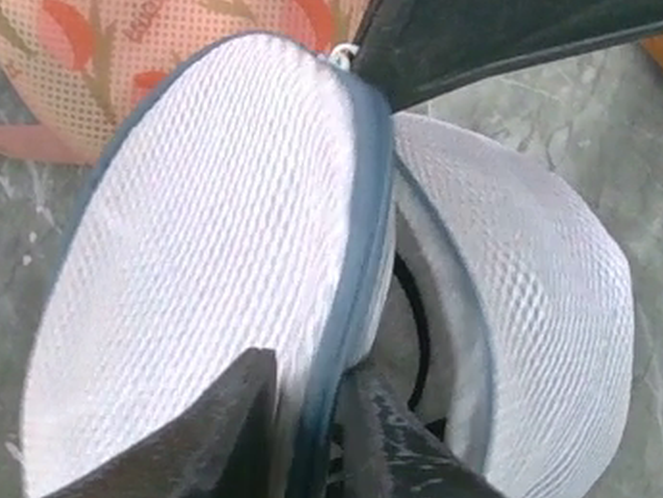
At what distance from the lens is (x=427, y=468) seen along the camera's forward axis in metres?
0.09

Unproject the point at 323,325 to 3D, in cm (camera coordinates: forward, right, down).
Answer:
(14.6, -0.1, 1.4)

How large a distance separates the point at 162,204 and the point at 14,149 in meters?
0.21

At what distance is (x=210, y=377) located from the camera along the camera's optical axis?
0.17 m

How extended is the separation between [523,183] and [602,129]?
186 millimetres

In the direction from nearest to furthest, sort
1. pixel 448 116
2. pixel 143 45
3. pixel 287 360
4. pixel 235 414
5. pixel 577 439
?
1. pixel 235 414
2. pixel 287 360
3. pixel 577 439
4. pixel 143 45
5. pixel 448 116

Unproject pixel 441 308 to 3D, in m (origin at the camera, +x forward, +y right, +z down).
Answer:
(0.183, 0.024, 0.013)

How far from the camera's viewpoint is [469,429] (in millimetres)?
179

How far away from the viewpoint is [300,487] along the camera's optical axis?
0.455 feet

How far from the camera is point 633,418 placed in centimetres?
36.4

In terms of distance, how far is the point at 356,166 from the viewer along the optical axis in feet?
0.52

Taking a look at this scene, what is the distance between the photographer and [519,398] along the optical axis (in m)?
0.19

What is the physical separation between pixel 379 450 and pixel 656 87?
368mm

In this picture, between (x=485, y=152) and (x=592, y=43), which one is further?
(x=485, y=152)

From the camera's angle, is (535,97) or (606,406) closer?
(606,406)

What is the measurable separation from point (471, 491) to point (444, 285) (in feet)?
0.34

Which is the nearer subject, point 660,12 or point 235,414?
point 235,414

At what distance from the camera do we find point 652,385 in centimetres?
36.8

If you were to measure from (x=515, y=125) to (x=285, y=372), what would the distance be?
283 mm

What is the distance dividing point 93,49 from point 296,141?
202 millimetres

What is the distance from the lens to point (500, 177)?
0.23 m

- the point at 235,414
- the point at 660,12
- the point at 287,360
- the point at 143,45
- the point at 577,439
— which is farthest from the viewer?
the point at 143,45

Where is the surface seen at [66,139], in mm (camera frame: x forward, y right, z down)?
(362, -115, -47)
